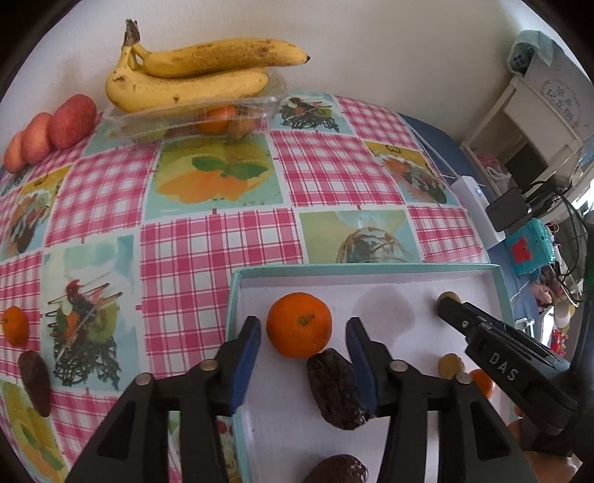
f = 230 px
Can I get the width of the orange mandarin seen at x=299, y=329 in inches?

1.5in

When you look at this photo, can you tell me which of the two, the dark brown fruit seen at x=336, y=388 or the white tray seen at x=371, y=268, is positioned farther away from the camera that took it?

the white tray

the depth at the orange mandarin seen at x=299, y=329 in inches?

4.7in

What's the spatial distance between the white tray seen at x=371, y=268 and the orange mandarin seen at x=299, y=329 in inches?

2.7in

